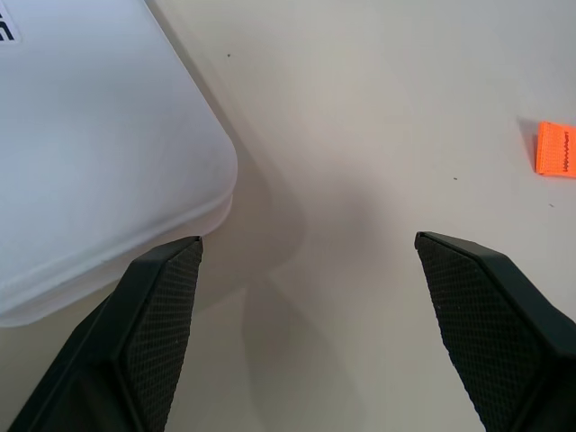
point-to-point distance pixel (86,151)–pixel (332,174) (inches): 4
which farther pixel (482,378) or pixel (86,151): pixel (86,151)
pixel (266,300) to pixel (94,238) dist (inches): 2
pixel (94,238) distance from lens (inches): 4
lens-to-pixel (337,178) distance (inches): 6
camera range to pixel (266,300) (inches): 5
